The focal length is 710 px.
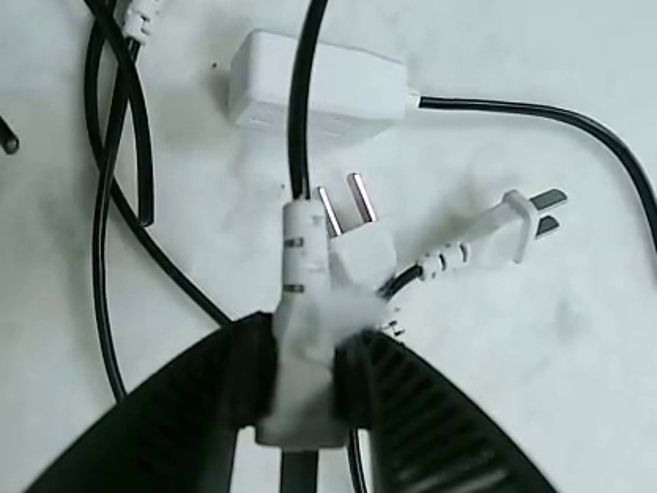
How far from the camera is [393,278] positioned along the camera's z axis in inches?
8.39

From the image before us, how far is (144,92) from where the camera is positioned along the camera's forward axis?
0.710 feet

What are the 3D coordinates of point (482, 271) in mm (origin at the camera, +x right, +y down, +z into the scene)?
(50, 8, 228)

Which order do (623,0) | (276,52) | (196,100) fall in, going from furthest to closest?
(623,0)
(196,100)
(276,52)

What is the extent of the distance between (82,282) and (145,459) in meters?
0.117

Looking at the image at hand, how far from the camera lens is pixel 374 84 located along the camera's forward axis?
0.203 metres

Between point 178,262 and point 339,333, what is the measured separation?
0.087 meters

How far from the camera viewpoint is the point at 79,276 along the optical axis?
0.663ft

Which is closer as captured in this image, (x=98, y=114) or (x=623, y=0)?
(x=98, y=114)

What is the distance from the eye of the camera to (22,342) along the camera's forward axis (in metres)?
0.196

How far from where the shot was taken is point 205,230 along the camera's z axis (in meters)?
0.212

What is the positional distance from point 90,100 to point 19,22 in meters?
0.032

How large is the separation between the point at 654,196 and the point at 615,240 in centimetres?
2.2

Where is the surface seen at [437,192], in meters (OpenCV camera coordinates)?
(0.035, -0.017, 0.230)

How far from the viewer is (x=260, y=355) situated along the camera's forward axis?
13.1 centimetres

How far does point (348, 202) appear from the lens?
0.733 feet

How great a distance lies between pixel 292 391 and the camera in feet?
0.424

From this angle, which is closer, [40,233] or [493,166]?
[40,233]

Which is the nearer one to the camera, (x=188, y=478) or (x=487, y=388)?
(x=188, y=478)

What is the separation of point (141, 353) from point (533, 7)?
17.8cm

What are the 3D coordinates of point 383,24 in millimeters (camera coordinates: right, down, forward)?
(19, -75, 238)

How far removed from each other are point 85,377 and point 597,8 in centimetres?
21.5

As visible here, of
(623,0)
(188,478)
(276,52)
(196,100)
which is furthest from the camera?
(623,0)
